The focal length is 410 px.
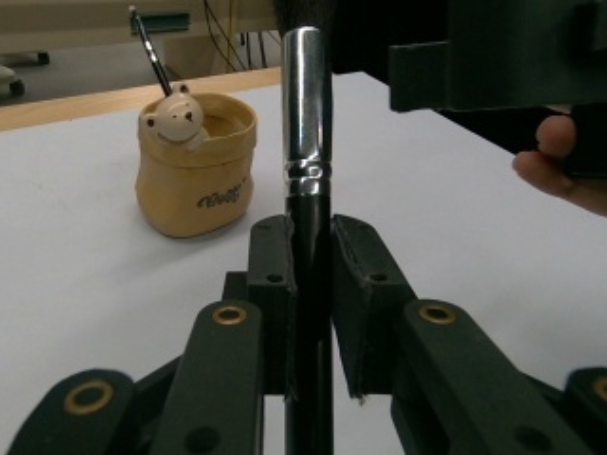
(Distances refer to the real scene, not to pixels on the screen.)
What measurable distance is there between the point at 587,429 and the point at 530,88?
0.06 meters

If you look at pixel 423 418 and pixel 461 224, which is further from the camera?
pixel 461 224

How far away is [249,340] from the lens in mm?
62

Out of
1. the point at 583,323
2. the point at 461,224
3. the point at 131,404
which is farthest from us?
the point at 461,224

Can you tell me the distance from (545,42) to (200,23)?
1600mm

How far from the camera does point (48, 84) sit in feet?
5.46

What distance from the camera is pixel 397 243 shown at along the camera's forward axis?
323 mm

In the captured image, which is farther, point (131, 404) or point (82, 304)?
point (82, 304)

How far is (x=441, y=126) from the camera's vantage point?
501mm

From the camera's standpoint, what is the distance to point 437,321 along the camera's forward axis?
0.224 feet

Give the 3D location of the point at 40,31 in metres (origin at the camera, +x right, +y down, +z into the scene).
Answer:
(-0.815, -0.610, 1.201)

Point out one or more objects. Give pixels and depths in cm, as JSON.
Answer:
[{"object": "makeup brush", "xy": [306, 122], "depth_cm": 9.1}]

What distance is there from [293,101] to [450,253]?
26.3cm

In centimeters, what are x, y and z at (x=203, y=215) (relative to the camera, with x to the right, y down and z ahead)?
(-6.8, -0.8, 27.4)

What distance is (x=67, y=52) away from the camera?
194.9 cm

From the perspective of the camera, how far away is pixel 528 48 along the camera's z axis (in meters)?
0.08

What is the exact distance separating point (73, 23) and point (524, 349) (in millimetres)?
1494

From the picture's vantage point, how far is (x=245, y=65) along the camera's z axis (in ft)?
5.60
